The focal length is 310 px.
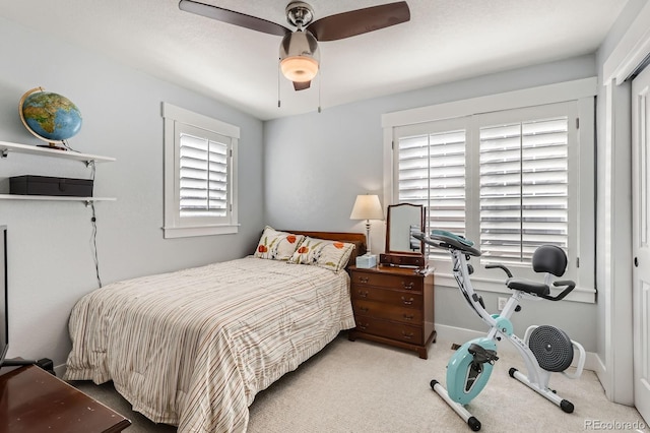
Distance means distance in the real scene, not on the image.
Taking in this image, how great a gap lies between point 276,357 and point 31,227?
1.97 metres

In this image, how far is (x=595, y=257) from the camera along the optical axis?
2.56 m

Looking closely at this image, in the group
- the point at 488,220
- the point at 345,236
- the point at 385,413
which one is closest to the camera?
the point at 385,413

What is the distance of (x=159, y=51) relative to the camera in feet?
8.28

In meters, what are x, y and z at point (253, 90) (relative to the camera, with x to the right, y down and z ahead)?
(-0.77, -1.34, 3.35)

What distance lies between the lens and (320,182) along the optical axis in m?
3.93

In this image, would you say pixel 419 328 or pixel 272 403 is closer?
pixel 272 403

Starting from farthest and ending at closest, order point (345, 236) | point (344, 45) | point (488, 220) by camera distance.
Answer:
point (345, 236), point (488, 220), point (344, 45)

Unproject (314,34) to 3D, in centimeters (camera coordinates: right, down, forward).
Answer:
(-6, -110, 189)

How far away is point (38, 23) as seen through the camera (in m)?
2.18

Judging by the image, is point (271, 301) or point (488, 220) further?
point (488, 220)

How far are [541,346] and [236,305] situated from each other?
2.10 meters

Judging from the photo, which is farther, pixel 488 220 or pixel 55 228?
pixel 488 220

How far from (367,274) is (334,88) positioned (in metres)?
1.96

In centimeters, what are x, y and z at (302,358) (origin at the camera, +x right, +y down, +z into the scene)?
(-18, 112, 246)

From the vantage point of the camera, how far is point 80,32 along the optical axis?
7.47 feet

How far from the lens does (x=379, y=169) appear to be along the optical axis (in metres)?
3.52

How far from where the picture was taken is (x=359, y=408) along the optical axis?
207 centimetres

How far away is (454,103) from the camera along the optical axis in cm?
309

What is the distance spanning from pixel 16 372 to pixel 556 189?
359 centimetres

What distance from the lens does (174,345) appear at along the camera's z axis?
181cm

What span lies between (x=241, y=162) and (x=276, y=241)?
115 centimetres

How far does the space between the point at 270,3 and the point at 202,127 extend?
1.84 meters
